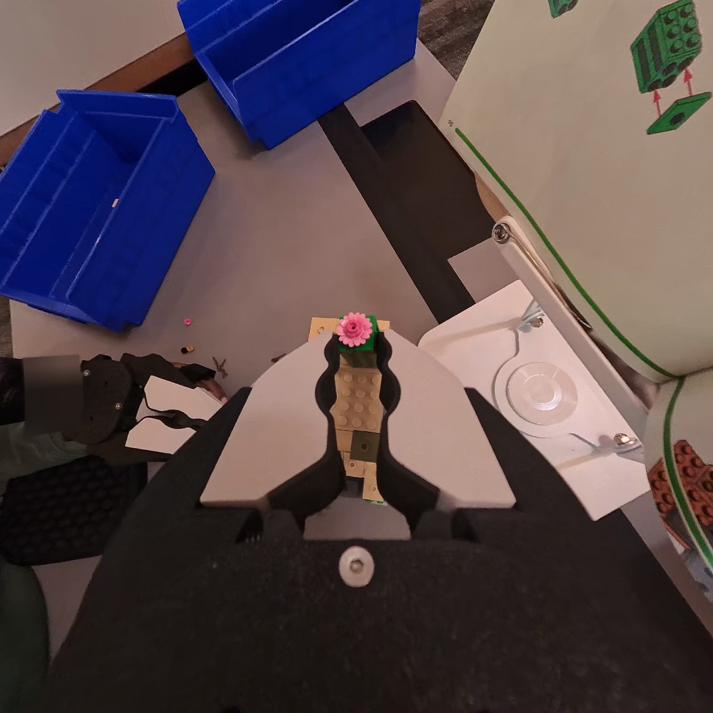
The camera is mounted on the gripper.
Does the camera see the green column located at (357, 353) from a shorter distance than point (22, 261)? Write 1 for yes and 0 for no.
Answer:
1
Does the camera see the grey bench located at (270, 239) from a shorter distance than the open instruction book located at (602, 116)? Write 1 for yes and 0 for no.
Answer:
0
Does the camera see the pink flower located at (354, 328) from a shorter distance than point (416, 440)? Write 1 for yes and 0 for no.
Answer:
0
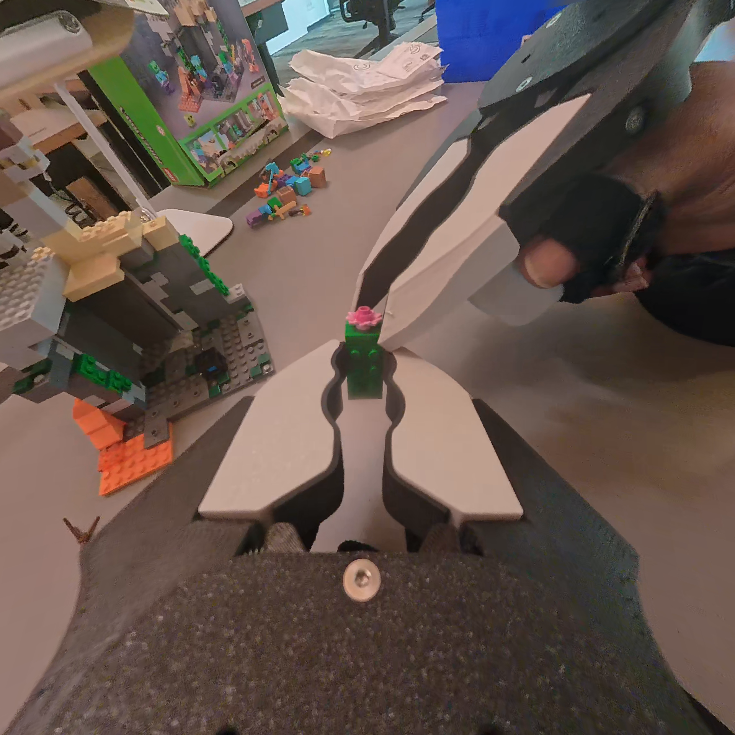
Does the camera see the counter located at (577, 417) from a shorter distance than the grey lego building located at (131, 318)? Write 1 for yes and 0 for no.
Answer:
1
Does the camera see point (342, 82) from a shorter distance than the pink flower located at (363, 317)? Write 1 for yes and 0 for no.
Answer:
0
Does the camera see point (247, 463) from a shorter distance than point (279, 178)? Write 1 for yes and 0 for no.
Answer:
1
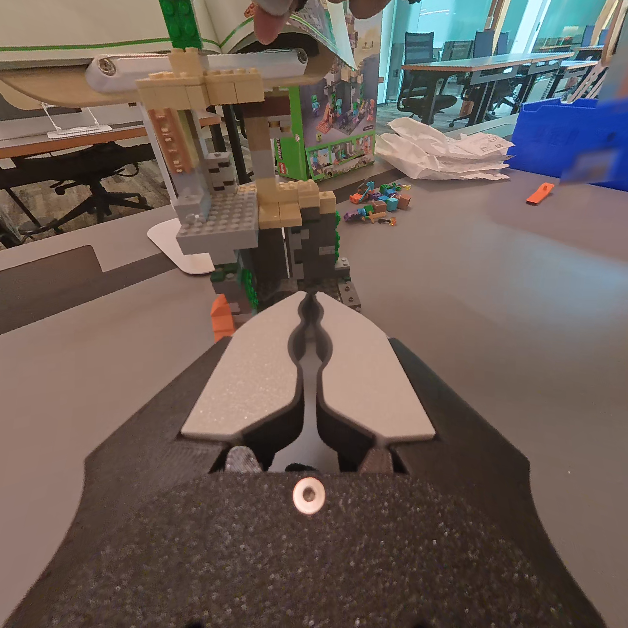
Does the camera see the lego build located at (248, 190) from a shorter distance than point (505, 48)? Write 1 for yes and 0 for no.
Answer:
1
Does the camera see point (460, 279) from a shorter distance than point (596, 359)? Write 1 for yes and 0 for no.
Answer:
0
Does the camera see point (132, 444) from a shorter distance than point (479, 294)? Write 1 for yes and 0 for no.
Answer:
1
